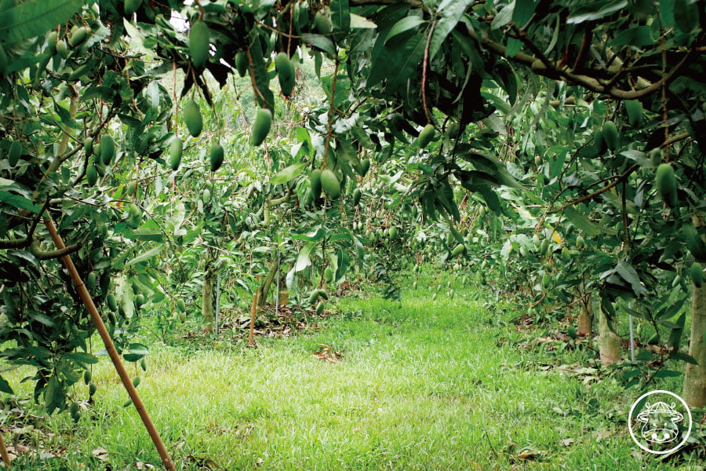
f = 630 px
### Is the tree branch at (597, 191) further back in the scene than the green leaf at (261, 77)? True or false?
true

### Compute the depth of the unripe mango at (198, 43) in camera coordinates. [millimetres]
1474 mm

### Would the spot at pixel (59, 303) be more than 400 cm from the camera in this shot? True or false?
false

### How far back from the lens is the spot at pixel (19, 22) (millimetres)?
1323 mm

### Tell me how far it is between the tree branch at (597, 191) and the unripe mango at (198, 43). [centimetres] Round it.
143 cm

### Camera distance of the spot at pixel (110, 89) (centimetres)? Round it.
197 cm

